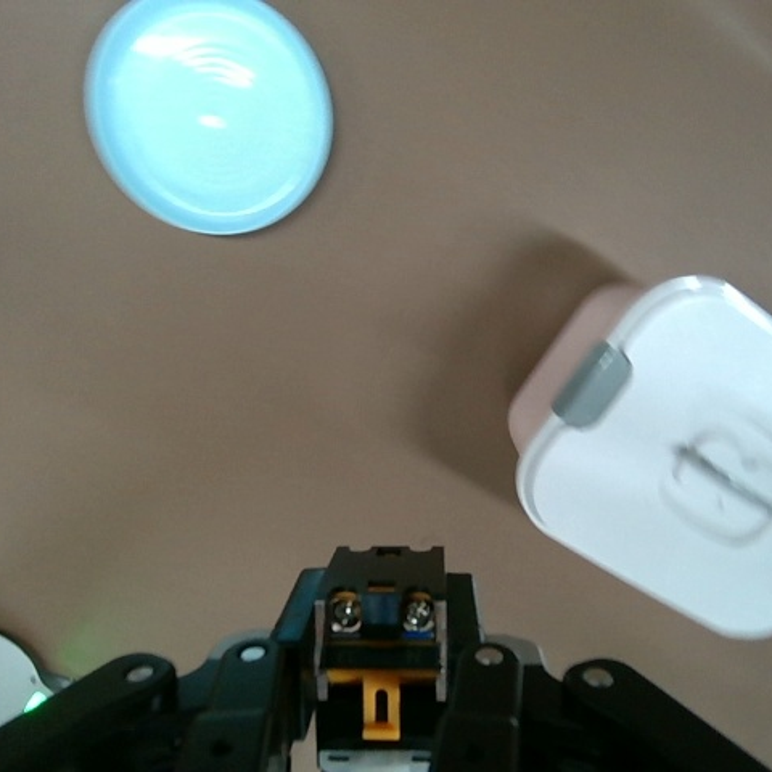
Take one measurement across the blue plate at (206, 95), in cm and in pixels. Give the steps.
Actual span ≈ 19.2 cm
Edge pixels: (87, 117), (332, 117)
Span in pixels = 332 − 87 = 245 px
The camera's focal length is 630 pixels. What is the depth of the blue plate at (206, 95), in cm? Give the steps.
Distance from the camera = focal length × actual span ÷ span in pixels = 630 × 19.2 ÷ 245 = 49.4 cm
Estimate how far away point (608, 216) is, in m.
0.585
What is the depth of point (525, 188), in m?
0.566
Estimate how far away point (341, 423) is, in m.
0.617
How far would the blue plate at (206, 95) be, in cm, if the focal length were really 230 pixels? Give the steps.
Distance from the camera = focal length × actual span ÷ span in pixels = 230 × 19.2 ÷ 245 = 18.0 cm
